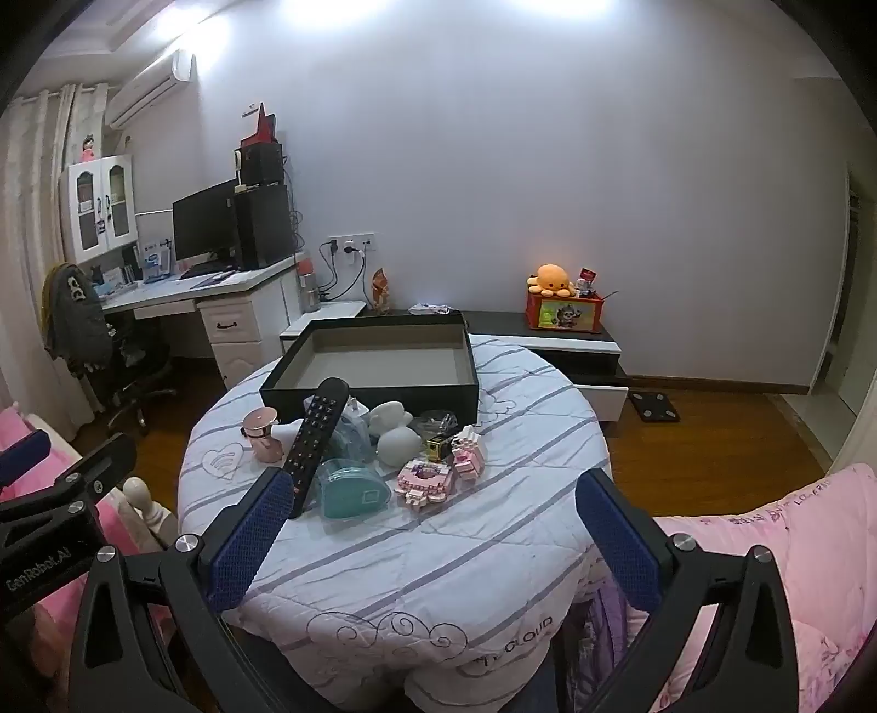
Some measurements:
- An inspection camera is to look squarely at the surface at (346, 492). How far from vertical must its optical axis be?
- 74 degrees.
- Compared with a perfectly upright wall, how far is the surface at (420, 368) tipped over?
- 89 degrees.
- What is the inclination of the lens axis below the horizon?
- 28 degrees.
